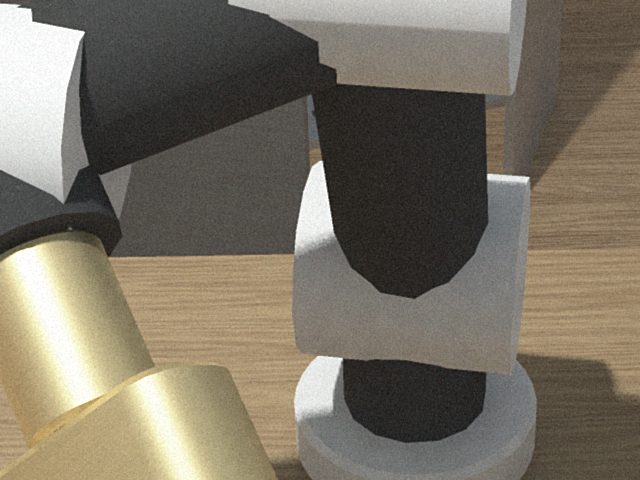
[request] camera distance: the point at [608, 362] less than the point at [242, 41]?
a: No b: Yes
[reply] a
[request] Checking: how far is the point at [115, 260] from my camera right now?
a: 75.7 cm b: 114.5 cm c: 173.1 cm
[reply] b
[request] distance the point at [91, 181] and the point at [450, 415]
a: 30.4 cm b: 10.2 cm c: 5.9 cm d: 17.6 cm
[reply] a
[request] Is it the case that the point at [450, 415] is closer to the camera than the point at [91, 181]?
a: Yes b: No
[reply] b
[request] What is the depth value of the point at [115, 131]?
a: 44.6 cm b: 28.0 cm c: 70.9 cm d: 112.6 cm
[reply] c
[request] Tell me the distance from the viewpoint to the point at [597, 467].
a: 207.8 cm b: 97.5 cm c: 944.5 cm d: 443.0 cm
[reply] b
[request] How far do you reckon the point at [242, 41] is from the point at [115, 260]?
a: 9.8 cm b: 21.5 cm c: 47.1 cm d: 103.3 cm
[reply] c
